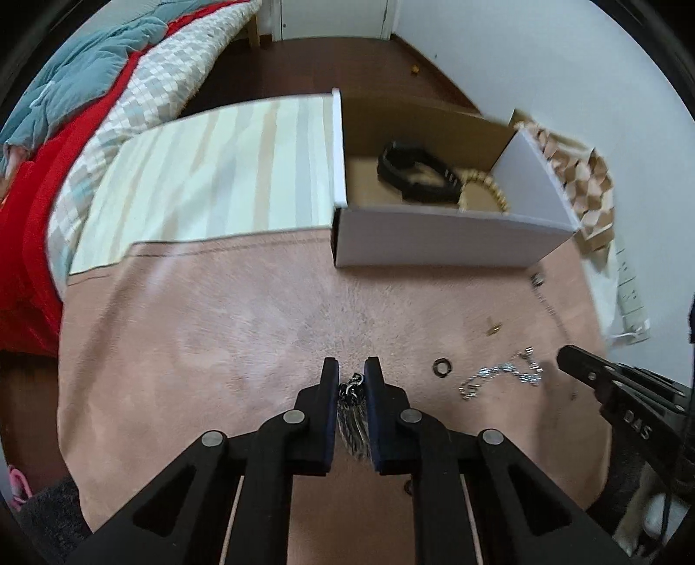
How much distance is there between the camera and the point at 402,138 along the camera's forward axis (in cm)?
20.6

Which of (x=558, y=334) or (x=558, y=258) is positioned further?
(x=558, y=258)

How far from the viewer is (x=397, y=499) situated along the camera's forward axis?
138 mm

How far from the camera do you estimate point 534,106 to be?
62.2 cm

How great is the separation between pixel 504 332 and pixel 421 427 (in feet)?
0.50

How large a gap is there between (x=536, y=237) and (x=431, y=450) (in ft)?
0.55

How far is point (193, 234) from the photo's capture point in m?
0.19

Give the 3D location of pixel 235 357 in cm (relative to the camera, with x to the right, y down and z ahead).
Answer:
(-7.5, 4.1, 16.2)

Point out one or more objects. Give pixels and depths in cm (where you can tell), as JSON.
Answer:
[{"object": "white box", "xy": [435, 235], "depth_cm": 15.1}, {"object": "beaded bracelet", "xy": [487, 191]}, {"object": "striped cloth", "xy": [209, 174], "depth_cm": 20.2}, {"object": "black watch", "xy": [413, 172], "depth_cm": 22.7}, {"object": "silver link bracelet", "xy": [353, 417]}]

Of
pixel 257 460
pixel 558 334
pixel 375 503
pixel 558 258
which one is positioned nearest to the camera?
pixel 257 460

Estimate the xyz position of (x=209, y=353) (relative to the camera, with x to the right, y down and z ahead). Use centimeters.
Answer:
(-9.5, 4.0, 16.0)

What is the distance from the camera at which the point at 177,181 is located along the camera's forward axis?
0.678ft

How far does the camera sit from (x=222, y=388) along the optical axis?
0.15 metres

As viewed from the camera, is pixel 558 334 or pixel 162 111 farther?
pixel 162 111

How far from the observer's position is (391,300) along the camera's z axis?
185mm

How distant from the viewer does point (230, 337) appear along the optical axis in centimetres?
16.6

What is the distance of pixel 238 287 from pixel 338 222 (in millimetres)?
90

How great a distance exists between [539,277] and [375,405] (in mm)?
212
